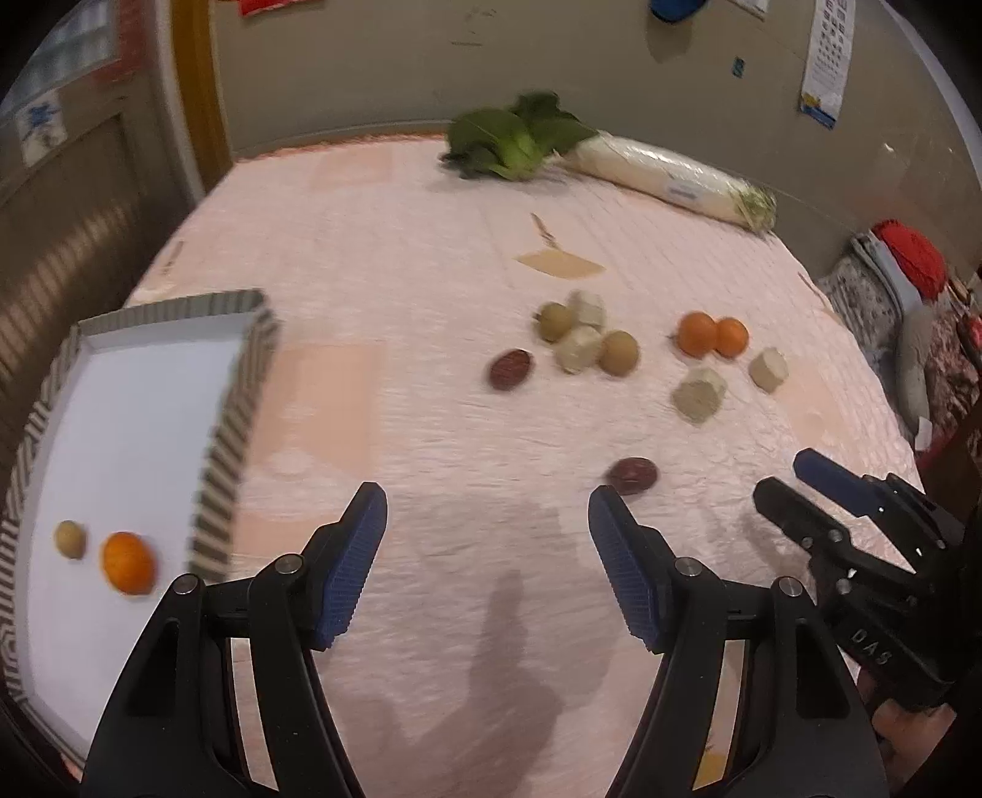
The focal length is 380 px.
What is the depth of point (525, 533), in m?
0.174
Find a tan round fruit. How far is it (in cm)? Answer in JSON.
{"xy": [618, 356], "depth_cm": 22.3}
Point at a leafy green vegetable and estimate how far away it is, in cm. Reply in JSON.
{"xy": [506, 142], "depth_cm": 34.5}
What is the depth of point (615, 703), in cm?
12.6
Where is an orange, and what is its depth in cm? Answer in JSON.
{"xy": [731, 333], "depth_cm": 24.4}
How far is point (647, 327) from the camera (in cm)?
26.5
